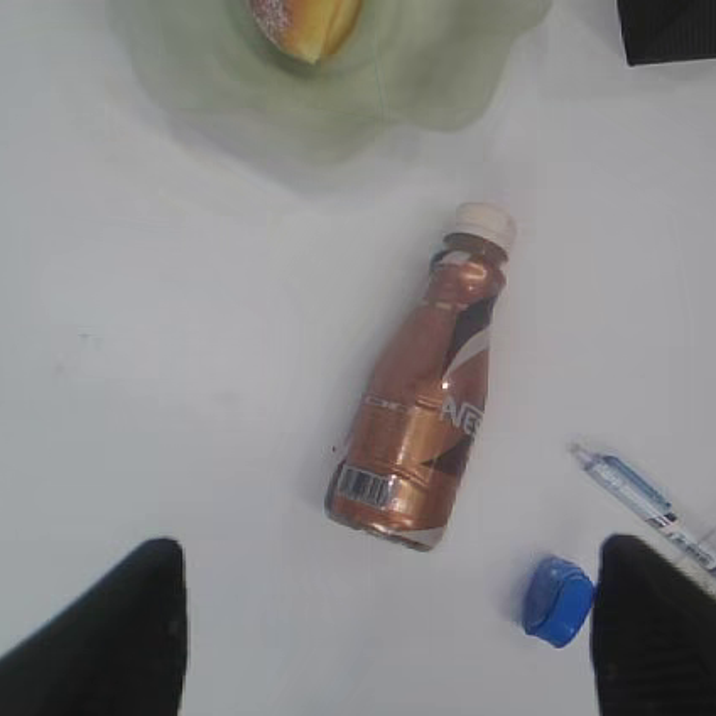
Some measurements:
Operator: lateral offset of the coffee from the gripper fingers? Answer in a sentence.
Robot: Seen from the wrist camera, the coffee is offset from the fingertips by 0.6 inches right.
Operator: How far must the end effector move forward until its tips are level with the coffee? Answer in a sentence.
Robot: For the fingertips to be even with the coffee, the arm must advance 9.2 inches.
